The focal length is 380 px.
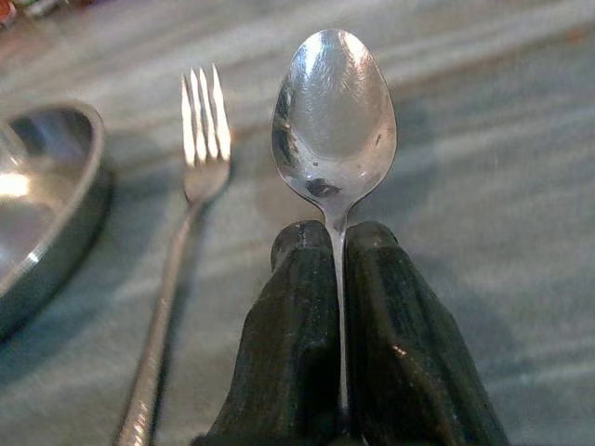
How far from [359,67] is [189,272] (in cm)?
8.5

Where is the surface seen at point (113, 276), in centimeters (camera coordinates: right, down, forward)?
(-6.4, 2.1, 13.2)

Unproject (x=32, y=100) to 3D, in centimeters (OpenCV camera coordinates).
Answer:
(-19.4, -8.6, 27.7)

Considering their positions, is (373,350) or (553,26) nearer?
(373,350)

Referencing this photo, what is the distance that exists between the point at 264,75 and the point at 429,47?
0.080 metres

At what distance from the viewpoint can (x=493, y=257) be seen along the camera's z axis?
0.097 metres

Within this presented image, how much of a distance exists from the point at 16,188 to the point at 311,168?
0.150 m

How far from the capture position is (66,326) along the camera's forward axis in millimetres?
124

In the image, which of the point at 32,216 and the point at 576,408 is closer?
the point at 576,408

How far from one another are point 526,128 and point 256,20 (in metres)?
0.189

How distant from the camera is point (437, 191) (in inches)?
4.54

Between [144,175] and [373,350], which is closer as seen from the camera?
[373,350]

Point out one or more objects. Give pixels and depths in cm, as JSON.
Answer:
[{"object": "spoon", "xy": [333, 116], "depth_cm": 11.6}]

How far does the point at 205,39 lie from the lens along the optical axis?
0.252m

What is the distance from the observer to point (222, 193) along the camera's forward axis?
143 mm

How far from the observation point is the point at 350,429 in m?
0.070

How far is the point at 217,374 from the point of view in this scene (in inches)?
3.86

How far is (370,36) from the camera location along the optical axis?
18.8 centimetres
